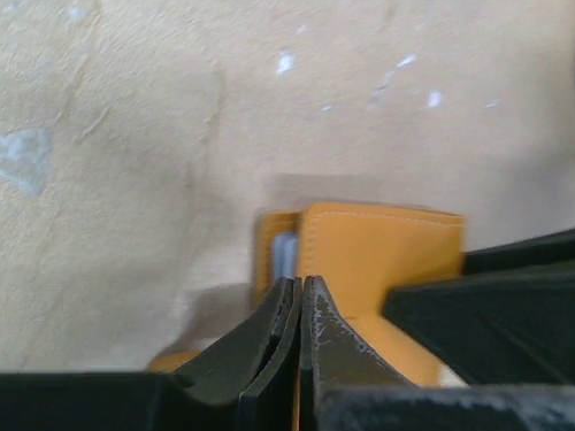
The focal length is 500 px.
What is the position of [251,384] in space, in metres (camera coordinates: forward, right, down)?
(0.071, -0.005, 0.024)

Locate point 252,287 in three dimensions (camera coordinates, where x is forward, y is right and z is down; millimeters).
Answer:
(179, -12, 26)

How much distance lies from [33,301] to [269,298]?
0.238 feet

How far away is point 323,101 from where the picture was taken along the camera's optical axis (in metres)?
0.178

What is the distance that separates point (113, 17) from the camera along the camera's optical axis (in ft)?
0.462

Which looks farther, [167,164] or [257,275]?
[257,275]

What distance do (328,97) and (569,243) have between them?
0.100 metres

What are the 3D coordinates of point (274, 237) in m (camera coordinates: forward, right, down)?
(0.174, -0.004, 0.008)

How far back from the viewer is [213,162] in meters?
0.163

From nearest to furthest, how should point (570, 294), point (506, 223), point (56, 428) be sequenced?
point (56, 428)
point (570, 294)
point (506, 223)

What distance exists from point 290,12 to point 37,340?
12.8 centimetres

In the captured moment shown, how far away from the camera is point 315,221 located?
16.3cm

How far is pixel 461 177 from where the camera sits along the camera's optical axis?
0.218 meters

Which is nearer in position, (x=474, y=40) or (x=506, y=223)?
(x=474, y=40)

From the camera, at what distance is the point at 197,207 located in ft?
0.535

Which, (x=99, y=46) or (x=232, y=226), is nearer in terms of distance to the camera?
(x=99, y=46)

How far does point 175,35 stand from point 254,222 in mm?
65

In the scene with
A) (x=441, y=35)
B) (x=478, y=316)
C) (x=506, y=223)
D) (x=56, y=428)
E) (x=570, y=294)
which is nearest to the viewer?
(x=56, y=428)

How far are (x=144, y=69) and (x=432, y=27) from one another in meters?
0.116

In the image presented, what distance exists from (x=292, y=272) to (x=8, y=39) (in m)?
0.106

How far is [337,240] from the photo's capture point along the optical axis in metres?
0.167

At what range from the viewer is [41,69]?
0.136 m

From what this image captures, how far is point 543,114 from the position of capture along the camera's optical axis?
0.238 meters
